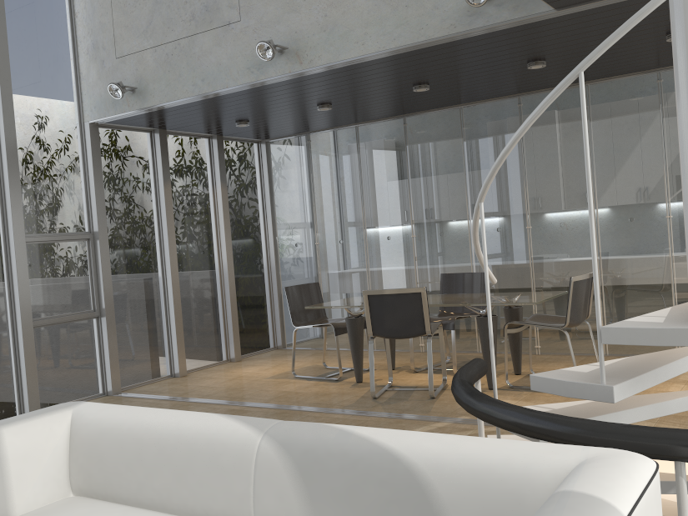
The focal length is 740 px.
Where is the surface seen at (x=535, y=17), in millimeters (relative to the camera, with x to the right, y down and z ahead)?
(1235, -1548, 4791)

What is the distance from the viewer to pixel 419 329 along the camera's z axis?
6088 mm

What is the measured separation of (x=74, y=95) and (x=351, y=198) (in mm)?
3319

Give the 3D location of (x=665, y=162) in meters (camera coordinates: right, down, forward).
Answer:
(2.98, -0.89, 6.94)

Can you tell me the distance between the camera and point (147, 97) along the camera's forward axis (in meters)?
6.69

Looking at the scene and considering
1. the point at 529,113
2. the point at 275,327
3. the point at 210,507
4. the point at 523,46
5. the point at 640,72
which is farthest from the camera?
the point at 275,327

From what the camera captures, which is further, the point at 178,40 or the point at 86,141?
the point at 86,141

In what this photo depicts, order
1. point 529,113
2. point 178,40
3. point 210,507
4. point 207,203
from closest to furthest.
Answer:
point 210,507 → point 178,40 → point 529,113 → point 207,203

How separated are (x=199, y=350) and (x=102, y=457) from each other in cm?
545

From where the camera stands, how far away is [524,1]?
188 inches

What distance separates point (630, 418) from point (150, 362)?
19.1 feet

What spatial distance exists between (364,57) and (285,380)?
3.38m

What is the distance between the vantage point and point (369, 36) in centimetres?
541

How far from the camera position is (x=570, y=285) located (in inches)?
231

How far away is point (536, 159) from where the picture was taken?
7584 mm

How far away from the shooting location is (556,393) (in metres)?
2.69

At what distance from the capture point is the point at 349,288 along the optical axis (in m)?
8.93

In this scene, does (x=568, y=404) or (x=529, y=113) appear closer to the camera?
(x=568, y=404)

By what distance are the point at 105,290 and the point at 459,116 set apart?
163 inches

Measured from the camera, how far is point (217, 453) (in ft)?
8.84

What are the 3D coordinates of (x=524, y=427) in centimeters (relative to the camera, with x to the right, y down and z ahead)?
(64, 60, 264)

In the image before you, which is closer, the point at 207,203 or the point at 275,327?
the point at 207,203

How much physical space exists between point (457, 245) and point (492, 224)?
1.54 feet
